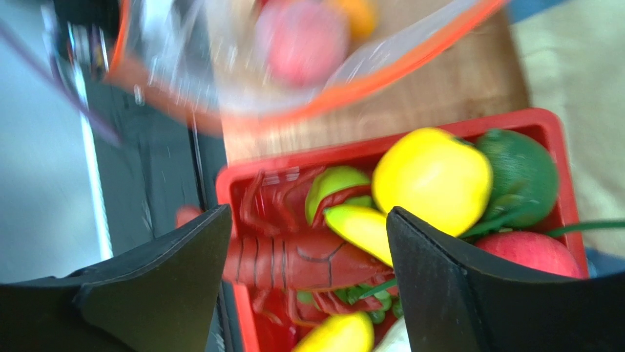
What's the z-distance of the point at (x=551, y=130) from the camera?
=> 25.0 cm from the camera.
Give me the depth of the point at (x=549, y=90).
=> About 26.0 cm from the camera.
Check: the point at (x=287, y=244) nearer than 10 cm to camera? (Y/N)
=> N
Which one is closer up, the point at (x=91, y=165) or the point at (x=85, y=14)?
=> The point at (x=85, y=14) is in front.
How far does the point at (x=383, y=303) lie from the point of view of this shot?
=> 29.9 cm, roughly.
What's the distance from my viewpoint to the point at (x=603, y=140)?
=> 23.2 cm, roughly.
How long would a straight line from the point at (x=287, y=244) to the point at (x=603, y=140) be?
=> 25.2 cm
